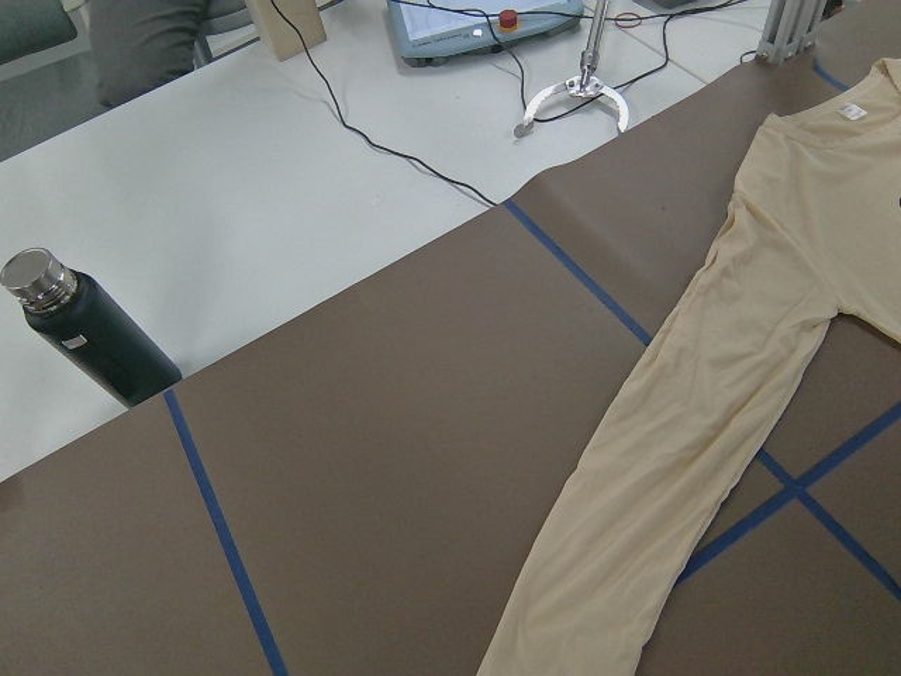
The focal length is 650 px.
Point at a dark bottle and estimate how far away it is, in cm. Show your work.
Position in the image: (92, 331)
Opposite edges: (61, 352), (114, 300)
Size in the image = √((114 - 61)² + (352 - 300)²) = 74 px
Physical size ≈ 6.9 cm
Distance = focal length · physical size / size in the image = 650 · 6.9 / 74 = 60.6 cm
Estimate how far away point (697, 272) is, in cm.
62.7
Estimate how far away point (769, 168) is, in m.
0.69
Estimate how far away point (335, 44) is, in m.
1.12
